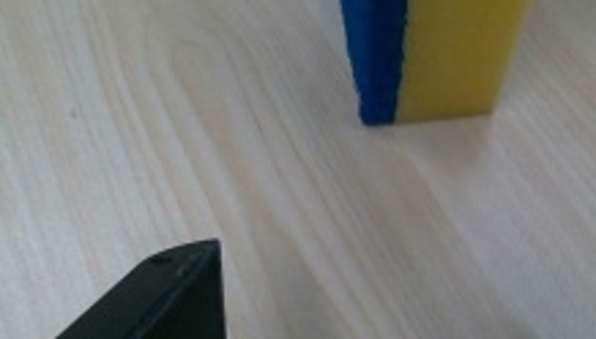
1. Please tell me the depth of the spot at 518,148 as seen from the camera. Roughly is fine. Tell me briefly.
Depth: 6 inches.
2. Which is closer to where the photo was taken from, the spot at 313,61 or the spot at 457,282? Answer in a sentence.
The closer one is the spot at 457,282.
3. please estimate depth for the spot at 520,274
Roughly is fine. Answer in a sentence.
I'd say 5 inches.
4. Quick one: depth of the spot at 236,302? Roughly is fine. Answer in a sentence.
I'd say 5 inches.
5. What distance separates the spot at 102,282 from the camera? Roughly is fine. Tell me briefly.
5 inches or so.
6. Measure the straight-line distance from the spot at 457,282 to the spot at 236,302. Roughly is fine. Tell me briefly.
Best guess: 2 inches.
